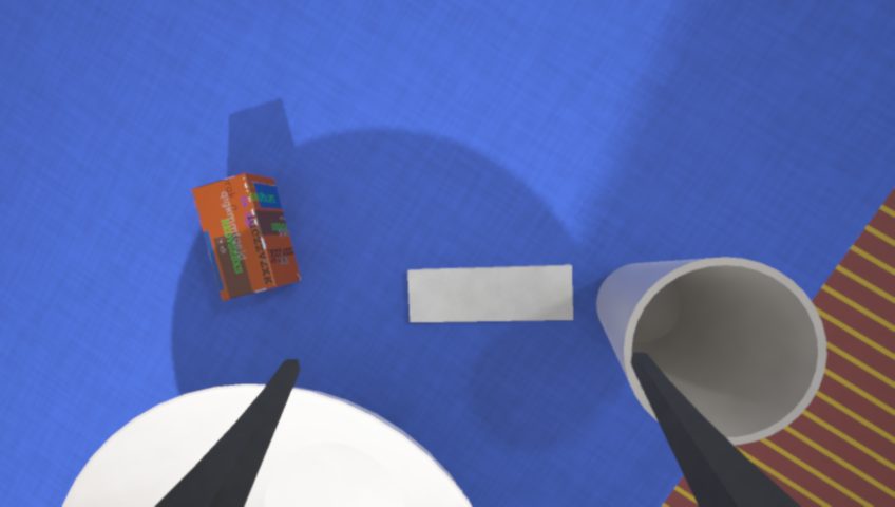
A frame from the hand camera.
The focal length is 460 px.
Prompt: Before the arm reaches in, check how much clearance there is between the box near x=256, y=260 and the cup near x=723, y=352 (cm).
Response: ~18.6 cm

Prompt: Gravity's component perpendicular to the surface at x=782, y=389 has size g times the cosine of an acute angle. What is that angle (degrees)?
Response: ~84°

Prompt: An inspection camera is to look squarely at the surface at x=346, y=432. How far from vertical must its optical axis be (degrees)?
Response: ~45°

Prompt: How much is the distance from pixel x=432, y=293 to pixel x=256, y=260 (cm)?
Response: ~10.6 cm

